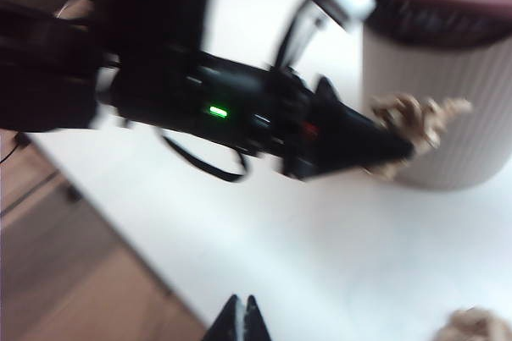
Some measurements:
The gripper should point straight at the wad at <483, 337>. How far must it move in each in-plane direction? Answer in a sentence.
In its own frame, the gripper should go toward the wad at <483, 337> by 190 mm to the right and 238 mm down.
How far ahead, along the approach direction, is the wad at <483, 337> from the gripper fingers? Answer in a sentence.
Measured along the approach axis, the fingertips are short of the wad at <483, 337> by 149 mm.
